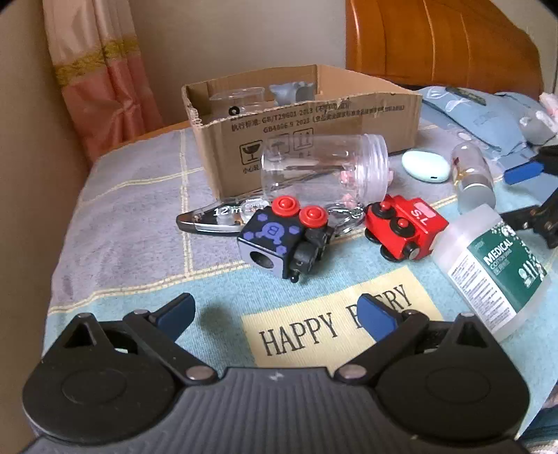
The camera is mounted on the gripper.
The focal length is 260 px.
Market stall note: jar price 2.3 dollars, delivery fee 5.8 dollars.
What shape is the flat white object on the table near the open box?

It is a rounded, oval disc.

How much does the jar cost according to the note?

The jar costs 2.3 dollars.

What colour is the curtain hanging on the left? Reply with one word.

Pink

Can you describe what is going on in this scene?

A table covered with a patterned cloth holds a cluster of small items, including containers, a little cube and an open box at the back. Black gripper fingers reach in from the bottom of the view. A curtain and a curved wooden panel can be seen behind the table.

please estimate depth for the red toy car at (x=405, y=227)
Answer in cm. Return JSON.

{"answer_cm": 15.1}

